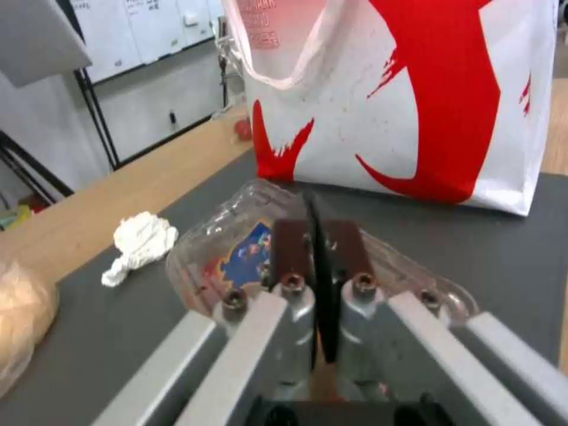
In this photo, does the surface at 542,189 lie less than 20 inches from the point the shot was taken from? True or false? true
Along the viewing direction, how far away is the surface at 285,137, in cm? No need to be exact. approx. 31 centimeters
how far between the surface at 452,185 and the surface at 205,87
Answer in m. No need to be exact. approx. 3.15 meters
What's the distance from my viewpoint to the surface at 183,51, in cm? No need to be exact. approx. 284 centimeters
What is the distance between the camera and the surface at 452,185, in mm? approx. 235 millimeters
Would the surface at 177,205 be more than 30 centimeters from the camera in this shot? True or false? true
